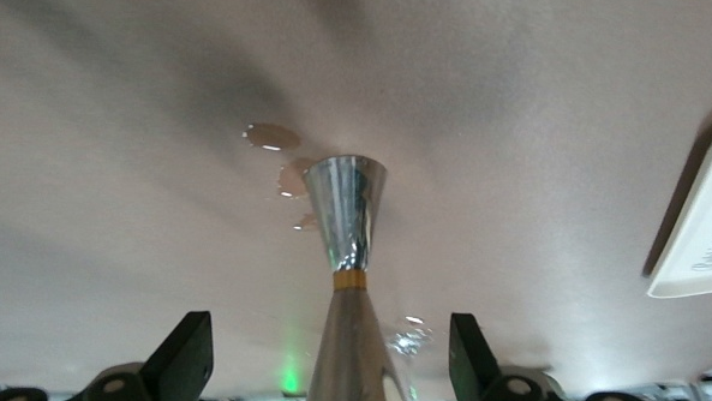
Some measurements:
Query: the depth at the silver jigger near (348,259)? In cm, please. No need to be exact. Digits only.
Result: 20
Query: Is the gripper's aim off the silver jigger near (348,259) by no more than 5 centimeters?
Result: Yep
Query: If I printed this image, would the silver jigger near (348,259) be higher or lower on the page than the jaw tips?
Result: Higher
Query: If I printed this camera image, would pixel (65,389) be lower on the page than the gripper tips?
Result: Yep
